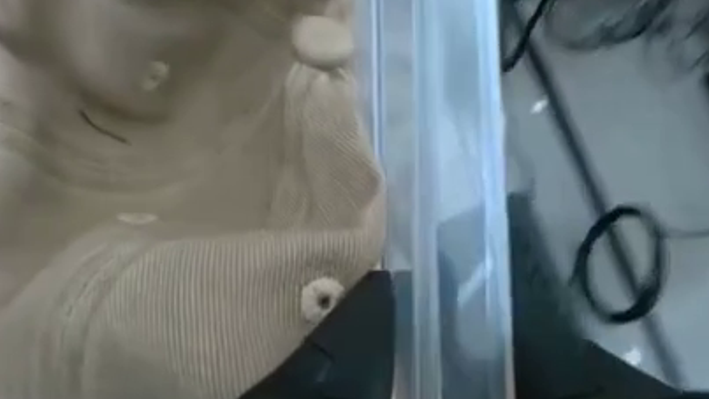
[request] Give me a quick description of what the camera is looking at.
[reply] A tan ribbed fabric item with stitched eyelets and a covered button sits on the left, against the side of a clear plastic container. To the right of the container is a pale grey surface with dark cables, one of them looped. Dark shapes that look like gripper fingers reach in from the bottom edge.
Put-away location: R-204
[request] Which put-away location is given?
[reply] R-204
[request] closer to camera: point [74, 315] or the binned tan hat at [148, 174]? Reply in plain English.
[reply] Point [74, 315] is closer to the camera.
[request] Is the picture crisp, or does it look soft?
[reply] The picture looks soft and somewhat blurry, especially toward the edges.
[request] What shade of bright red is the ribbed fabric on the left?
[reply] The ribbed fabric isn't red; it is a tan or beige colour.
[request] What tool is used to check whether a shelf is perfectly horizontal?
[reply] A spirit level
